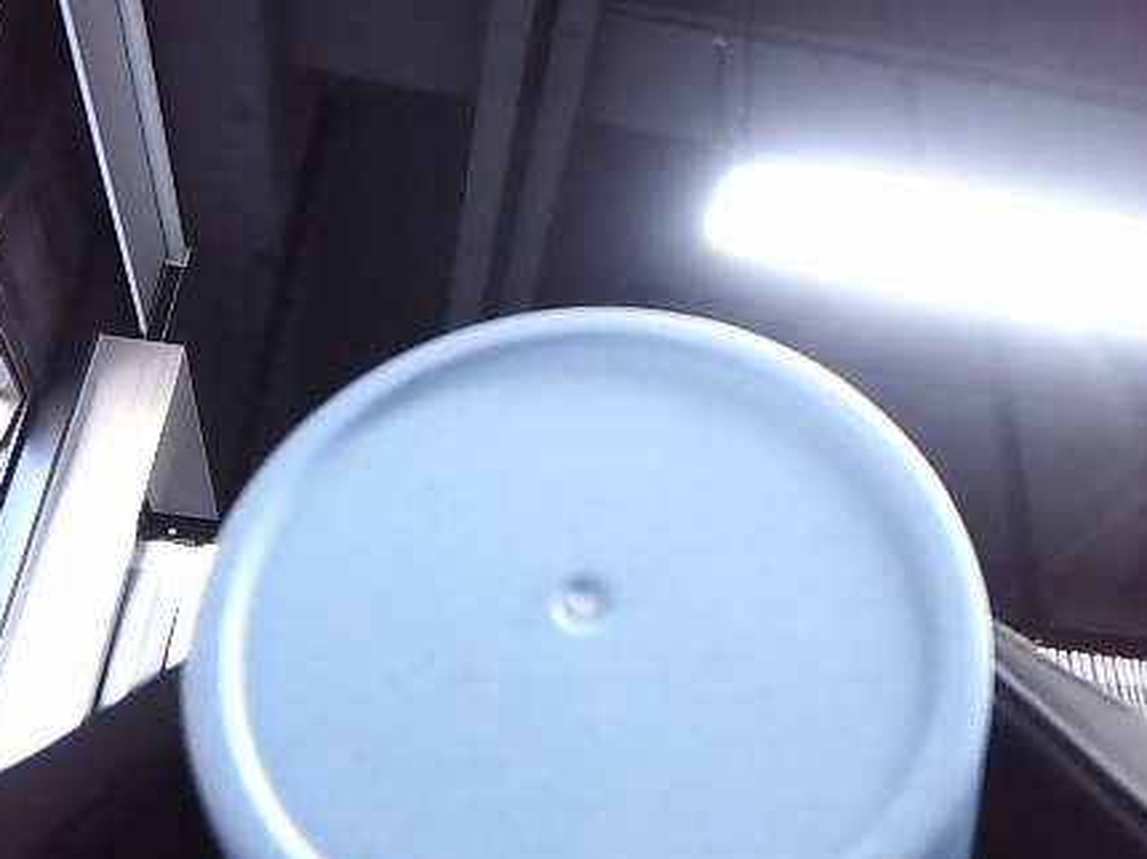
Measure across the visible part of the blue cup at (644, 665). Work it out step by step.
True span ≈ 6.3 cm
Endpoints: (185, 665), (993, 665)
Span in pixels = 993 − 185 = 808 px
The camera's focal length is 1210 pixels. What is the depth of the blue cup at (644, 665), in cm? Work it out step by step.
Depth = focal length × true span / span in pixels = 1210 × 6.3 / 808 = 9.4 cm
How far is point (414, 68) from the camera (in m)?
2.722
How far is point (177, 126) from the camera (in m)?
2.711
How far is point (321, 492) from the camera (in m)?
0.106
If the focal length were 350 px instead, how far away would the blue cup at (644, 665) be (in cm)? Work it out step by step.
Depth = focal length × true span / span in pixels = 350 × 6.3 / 808 = 2.7 cm
